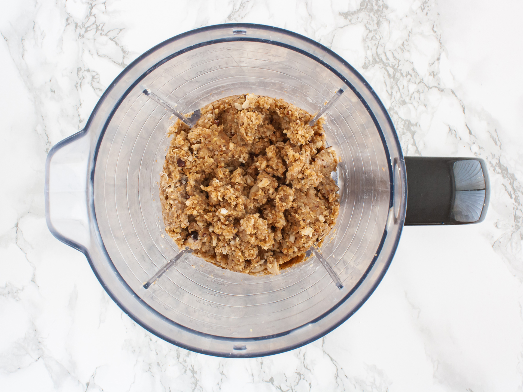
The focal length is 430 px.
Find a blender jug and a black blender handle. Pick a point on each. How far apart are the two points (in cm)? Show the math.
Blender jug: at (212, 293), depth ≈ 24.4 cm
Black blender handle: at (446, 190), depth ≈ 22.4 cm
Offset across the image ≈ 13.8 cm
Depth offset = 24.4 − 22.4 = 2.0 cm
Straight-line distance = √(offset across the image² + depth offset²) = √(13.8² + 2.0²) = 13.9 cm
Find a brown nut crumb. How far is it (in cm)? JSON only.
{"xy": [249, 185], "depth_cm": 22.6}
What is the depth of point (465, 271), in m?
0.300
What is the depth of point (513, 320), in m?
0.302
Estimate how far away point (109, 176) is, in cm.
23.1
